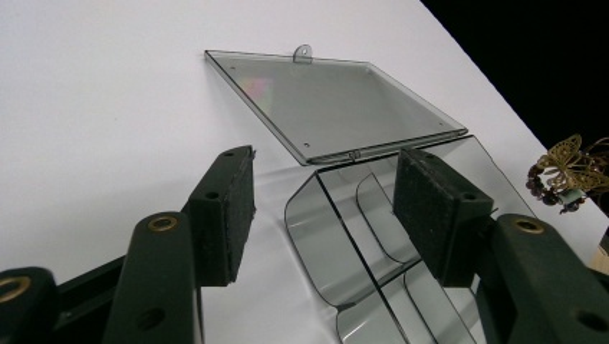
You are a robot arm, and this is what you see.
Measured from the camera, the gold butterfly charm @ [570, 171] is 24.9 centimetres away.
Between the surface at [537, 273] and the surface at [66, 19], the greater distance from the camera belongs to the surface at [66, 19].
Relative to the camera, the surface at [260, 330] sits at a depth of 14.2 centimetres.
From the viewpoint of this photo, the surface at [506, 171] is 36.5 centimetres away.
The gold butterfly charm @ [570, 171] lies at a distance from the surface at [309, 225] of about 23.3 centimetres.
